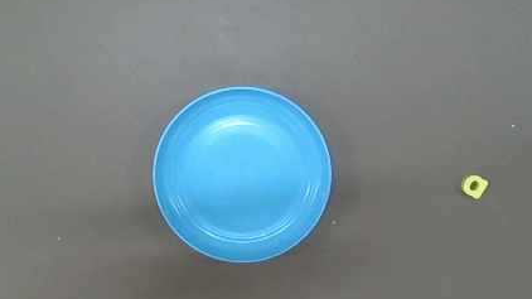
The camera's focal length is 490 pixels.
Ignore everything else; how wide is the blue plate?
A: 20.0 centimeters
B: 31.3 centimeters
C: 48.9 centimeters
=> A
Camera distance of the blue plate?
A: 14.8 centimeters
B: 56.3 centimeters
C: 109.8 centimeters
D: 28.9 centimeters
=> B
